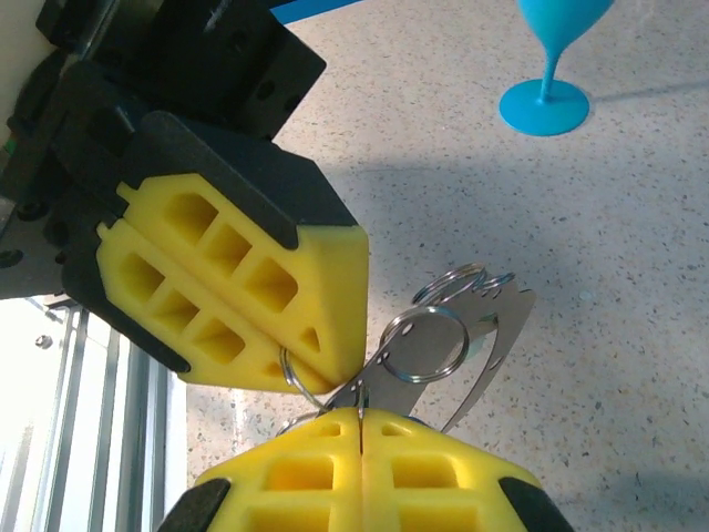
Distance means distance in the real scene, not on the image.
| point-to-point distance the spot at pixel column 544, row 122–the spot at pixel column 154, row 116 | 0.361 m. |
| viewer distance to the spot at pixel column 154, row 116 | 0.086 m. |
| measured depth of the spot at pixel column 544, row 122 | 0.369 m. |
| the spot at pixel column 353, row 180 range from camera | 0.379 m. |
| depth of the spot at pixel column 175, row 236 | 0.093 m. |
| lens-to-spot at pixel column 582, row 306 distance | 0.282 m. |
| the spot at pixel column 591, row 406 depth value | 0.250 m. |
